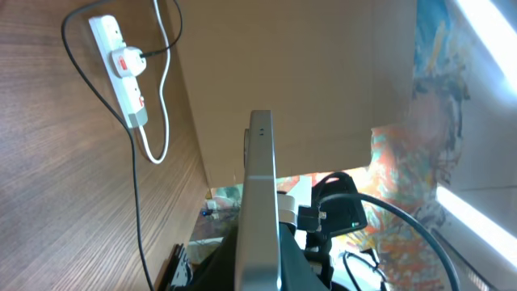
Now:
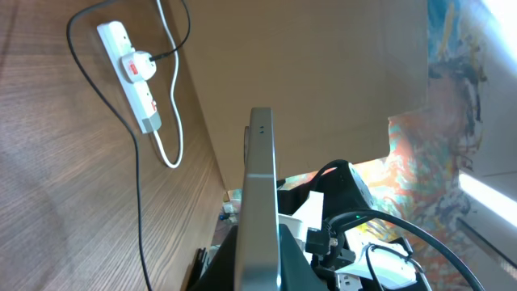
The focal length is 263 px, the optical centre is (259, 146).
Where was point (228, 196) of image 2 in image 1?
[210, 193]
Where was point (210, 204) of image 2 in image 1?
[191, 201]
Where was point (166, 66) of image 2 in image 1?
[157, 64]
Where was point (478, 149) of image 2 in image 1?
[457, 164]
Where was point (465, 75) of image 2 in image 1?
[450, 92]
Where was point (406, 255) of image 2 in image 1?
[374, 265]
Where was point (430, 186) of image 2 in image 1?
[410, 196]
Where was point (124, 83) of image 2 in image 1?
[113, 78]
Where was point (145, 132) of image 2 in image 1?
[130, 126]
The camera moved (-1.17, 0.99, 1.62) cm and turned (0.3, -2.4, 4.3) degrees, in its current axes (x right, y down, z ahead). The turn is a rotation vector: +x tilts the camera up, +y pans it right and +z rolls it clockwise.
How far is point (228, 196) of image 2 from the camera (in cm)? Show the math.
Same point in image 1: (210, 193)
Lens distortion: small
With the camera's turn undone = (210, 193) rotated by (-0.3, 2.4, -4.3) degrees = (225, 197)
Shift in x = 225 - 228 = -3 px, too small to triangulate
Depth by eye ~ 105.2 cm
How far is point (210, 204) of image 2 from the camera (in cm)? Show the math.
Same point in image 1: (191, 201)
Lens distortion: small
With the camera's turn undone = (191, 201) rotated by (-0.3, 2.4, -4.3) degrees = (207, 206)
Shift in x = 207 - 210 = -3 px, too small to triangulate
Depth by eye ~ 82.3 cm
